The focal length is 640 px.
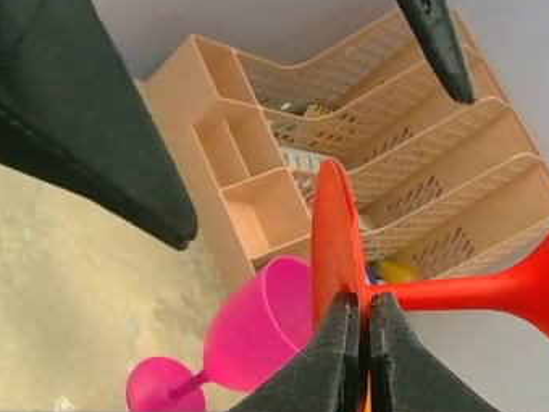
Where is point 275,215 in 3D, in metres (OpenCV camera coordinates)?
(0.003, 0.011, 0.689)

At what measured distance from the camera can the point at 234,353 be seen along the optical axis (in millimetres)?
436

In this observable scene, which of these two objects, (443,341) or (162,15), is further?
(443,341)

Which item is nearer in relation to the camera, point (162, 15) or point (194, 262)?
point (194, 262)

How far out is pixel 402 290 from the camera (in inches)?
6.49

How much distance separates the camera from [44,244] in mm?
534

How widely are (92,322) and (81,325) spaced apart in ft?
0.033

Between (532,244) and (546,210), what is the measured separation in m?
0.046

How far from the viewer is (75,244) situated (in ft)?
1.816

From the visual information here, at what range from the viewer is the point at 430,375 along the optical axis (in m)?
0.091

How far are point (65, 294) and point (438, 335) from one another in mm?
515

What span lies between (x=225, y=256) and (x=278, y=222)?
0.235 ft

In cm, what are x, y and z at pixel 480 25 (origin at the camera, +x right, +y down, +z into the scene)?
(27.3, -24.1, 82.3)

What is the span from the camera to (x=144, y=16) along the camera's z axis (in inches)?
28.47

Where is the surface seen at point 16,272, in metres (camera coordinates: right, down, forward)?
(-0.190, 0.050, 0.503)

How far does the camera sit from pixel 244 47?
83.9 centimetres

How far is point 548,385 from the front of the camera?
75.2 cm

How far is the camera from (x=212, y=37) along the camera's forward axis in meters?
0.797

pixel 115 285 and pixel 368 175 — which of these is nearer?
pixel 115 285

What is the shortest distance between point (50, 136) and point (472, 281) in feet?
0.365

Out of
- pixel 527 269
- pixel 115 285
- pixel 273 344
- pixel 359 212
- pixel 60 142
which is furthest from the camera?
pixel 359 212

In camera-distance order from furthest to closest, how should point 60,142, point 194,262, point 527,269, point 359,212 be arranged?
point 359,212, point 194,262, point 527,269, point 60,142

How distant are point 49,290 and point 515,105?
1.935 feet
